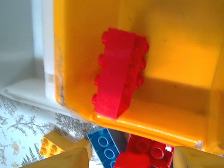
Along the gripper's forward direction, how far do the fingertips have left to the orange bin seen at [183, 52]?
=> Around 0.086 m.
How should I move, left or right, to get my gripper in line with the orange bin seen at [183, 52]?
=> Right.
